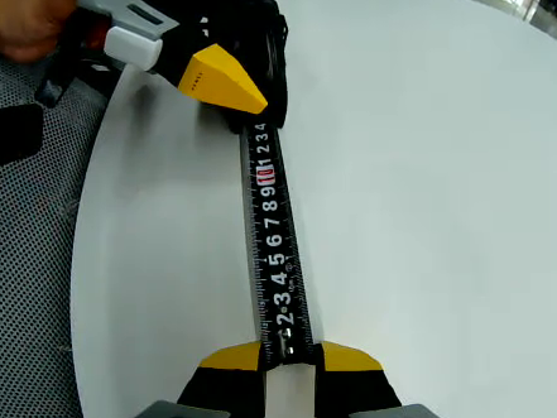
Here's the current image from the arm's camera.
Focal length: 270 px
For the tape measure, the width is 23mm.
Measured from the camera, the tape measure is 107mm away.
